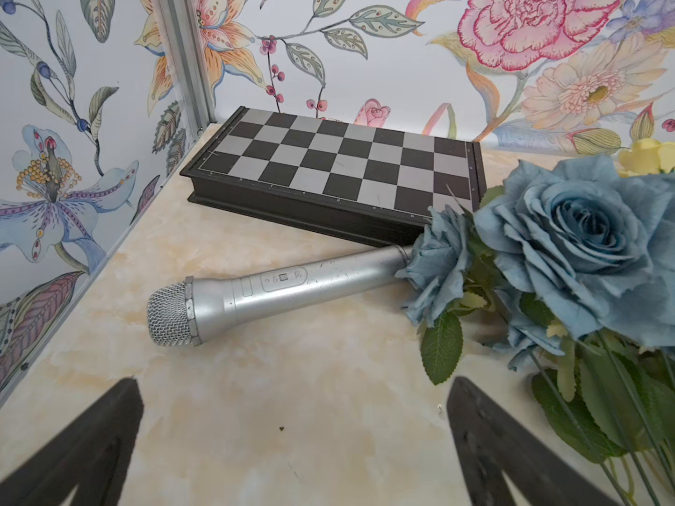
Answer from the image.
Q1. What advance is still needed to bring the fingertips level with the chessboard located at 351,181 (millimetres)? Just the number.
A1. 248

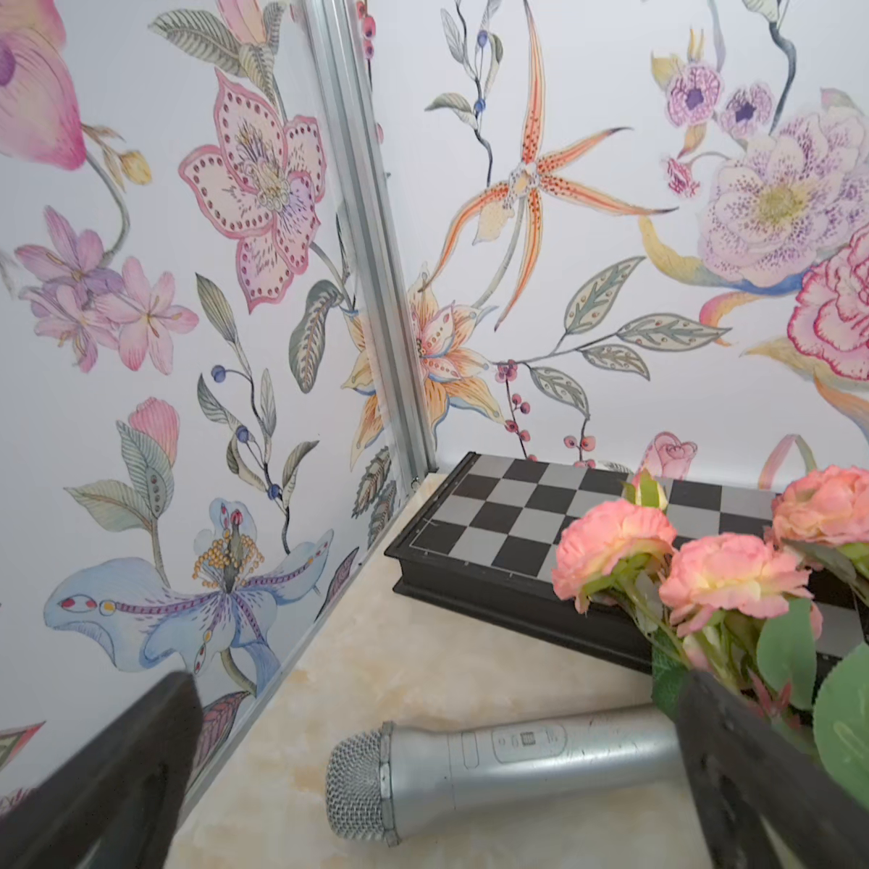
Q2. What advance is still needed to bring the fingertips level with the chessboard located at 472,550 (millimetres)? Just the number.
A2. 231

